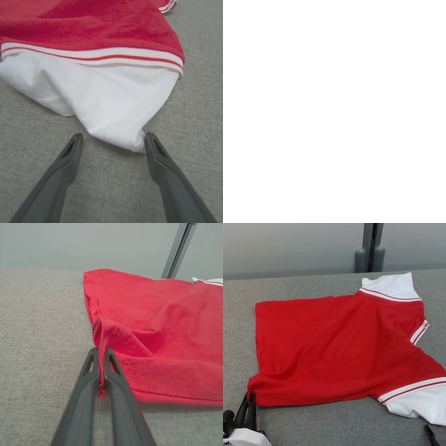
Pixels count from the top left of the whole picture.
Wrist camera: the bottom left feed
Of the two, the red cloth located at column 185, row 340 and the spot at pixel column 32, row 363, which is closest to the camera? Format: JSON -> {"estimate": "spot at pixel column 32, row 363"}
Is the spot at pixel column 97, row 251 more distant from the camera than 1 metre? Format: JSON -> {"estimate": false}
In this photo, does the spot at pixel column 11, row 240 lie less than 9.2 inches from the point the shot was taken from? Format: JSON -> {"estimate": false}
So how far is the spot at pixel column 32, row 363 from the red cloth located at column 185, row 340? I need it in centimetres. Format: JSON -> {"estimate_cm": 17.8}
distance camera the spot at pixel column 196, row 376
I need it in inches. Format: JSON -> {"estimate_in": 5.3}
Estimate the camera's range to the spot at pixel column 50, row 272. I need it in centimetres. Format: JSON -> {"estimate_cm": 33.2}
